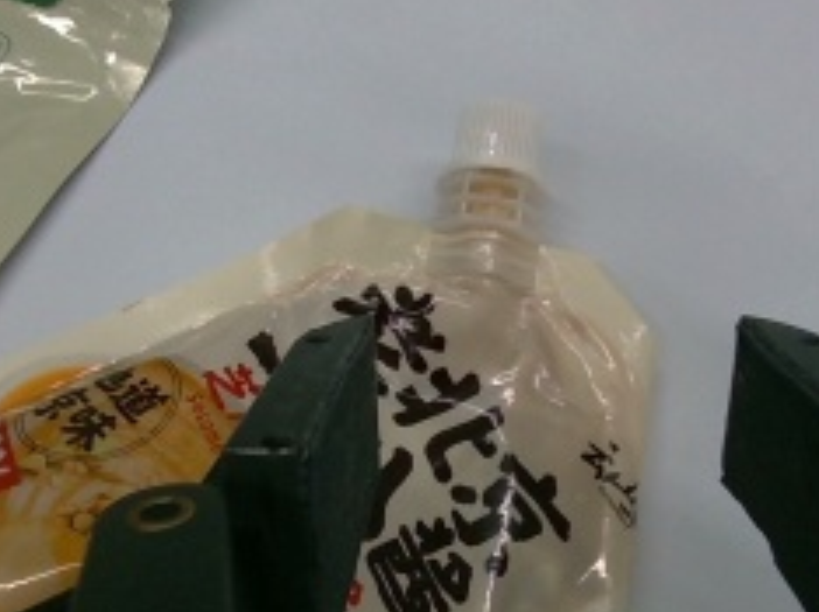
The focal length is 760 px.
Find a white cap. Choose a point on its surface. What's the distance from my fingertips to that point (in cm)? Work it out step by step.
Where the fingertips would meet: at (548, 368), depth ≈ 11.2 cm
White cap: at (498, 124), depth ≈ 17.7 cm
Forward = object depth − fingertip depth = 17.7 − 11.2 = 6.5 cm
Right of the fingertips ≈ -0.6 cm
Down from the fingertips ≈ -5.3 cm
Total distance = √(forward² + right² + down²) = √(6.5² + (-0.6)² + (-5.3)²) = 8.4 cm
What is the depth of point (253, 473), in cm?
6.8
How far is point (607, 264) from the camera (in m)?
0.162
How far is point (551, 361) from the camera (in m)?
0.147
